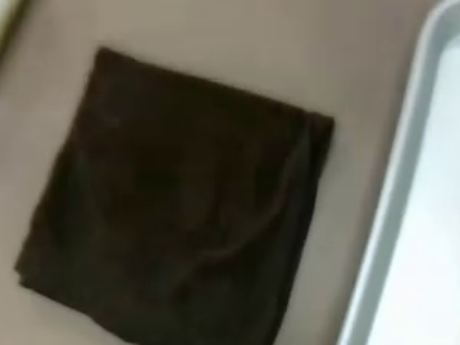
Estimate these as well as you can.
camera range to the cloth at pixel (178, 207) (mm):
325
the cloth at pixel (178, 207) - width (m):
0.163
